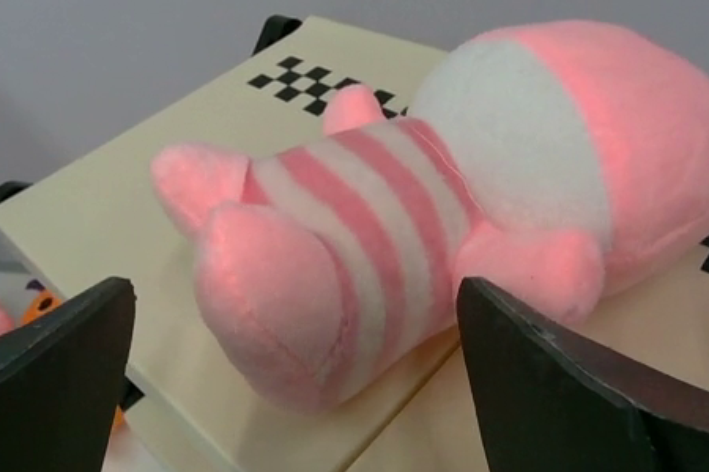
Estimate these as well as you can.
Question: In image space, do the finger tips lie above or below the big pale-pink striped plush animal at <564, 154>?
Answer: Below.

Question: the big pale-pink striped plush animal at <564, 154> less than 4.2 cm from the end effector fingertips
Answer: No.

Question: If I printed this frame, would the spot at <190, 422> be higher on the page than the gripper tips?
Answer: No.

